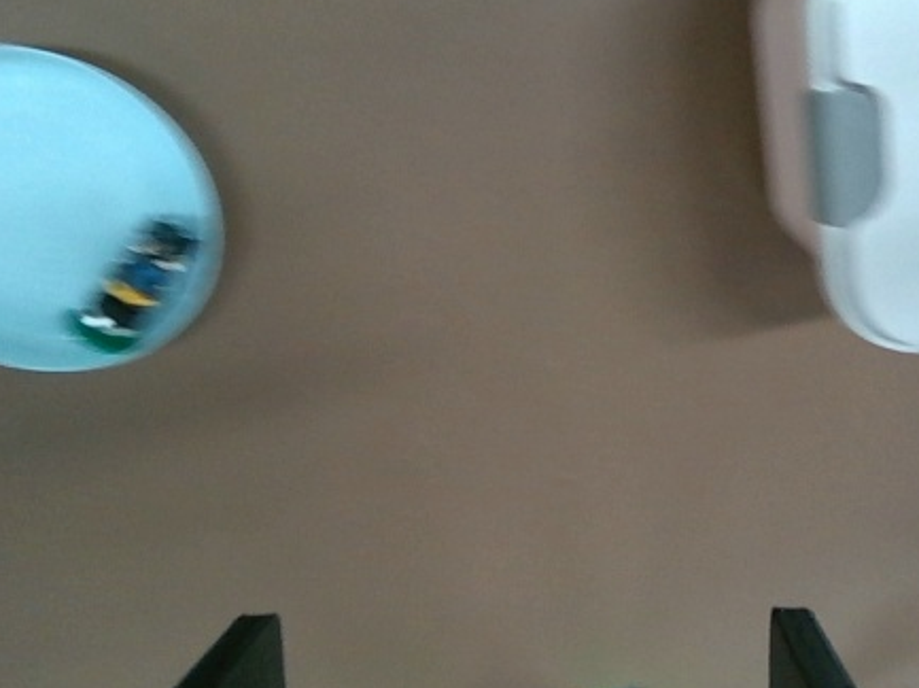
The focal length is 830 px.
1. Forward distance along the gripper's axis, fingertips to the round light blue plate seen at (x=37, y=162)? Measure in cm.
Something like 30.9 centimetres.
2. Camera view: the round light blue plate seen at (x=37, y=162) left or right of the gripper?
The answer is left.
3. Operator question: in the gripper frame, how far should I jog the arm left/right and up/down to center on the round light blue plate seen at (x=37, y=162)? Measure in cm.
It's 30.0 centimetres left and 12.2 centimetres up in the gripper's frame.
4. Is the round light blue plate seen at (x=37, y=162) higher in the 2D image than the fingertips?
Yes.
